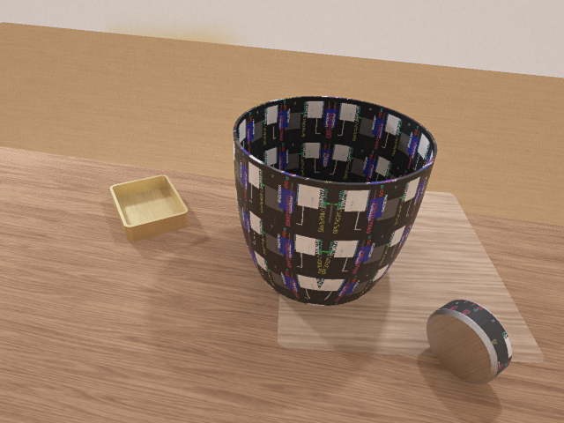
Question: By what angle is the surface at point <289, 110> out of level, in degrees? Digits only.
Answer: 90

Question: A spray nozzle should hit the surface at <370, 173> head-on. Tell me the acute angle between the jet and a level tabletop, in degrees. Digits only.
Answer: 6

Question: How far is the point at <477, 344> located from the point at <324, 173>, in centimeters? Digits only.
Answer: 33.2

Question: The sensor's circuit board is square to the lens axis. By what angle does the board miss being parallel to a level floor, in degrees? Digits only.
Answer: 55

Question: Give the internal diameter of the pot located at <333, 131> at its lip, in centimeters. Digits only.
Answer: 23.3

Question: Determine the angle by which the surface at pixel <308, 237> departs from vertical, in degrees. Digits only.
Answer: 3

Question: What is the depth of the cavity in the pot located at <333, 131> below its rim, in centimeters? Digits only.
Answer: 19.5

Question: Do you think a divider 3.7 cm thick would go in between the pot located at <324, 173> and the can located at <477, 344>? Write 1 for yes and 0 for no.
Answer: 1

